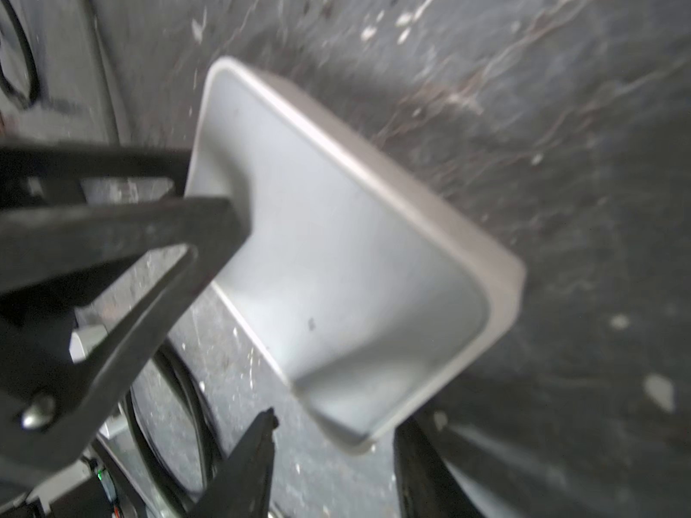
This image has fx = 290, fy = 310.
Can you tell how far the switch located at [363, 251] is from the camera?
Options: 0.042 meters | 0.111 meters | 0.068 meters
0.068 meters

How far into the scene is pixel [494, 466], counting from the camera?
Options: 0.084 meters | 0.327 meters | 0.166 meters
0.084 meters

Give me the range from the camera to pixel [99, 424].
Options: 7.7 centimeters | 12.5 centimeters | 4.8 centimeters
7.7 centimeters

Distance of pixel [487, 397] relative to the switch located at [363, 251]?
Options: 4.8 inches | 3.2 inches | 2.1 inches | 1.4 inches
2.1 inches

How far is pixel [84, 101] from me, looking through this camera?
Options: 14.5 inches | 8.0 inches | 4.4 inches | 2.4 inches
8.0 inches

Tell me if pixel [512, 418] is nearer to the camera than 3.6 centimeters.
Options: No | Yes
No

